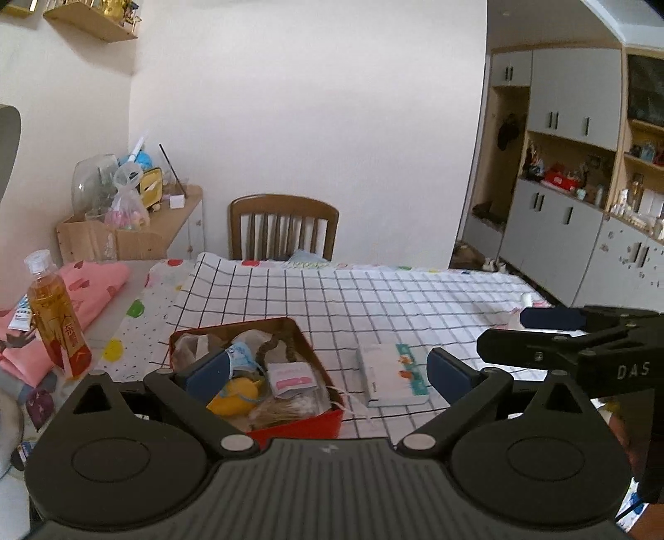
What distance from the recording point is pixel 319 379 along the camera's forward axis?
13.63 inches

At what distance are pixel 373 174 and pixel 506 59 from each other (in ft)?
7.971

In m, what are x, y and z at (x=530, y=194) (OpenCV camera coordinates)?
(1.749, -0.718, 2.230)

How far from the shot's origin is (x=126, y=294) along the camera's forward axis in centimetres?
53.7

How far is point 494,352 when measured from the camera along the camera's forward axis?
146mm

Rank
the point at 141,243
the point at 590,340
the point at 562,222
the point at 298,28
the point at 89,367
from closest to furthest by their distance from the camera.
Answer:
the point at 590,340 < the point at 89,367 < the point at 141,243 < the point at 298,28 < the point at 562,222

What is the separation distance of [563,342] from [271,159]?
128.2cm

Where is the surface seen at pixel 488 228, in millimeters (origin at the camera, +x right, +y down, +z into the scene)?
(1600, -493, 2825)

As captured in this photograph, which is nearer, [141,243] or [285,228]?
[141,243]

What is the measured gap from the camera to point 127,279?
0.572 meters

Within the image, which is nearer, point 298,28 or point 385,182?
point 298,28

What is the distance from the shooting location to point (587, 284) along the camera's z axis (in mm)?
1699

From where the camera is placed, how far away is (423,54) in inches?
43.73

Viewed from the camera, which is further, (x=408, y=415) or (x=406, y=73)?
(x=406, y=73)

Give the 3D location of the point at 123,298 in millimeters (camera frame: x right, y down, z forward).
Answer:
(-412, 43, 522)

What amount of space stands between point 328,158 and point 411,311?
0.897 meters

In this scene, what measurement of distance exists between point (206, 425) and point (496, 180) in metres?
3.503

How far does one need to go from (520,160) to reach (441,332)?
2606 mm

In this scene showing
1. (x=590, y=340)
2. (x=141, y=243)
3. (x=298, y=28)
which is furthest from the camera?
(x=298, y=28)

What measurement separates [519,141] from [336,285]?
2.976 m

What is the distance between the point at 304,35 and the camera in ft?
3.283

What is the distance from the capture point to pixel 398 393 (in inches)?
15.21

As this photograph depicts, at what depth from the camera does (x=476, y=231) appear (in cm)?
301.1
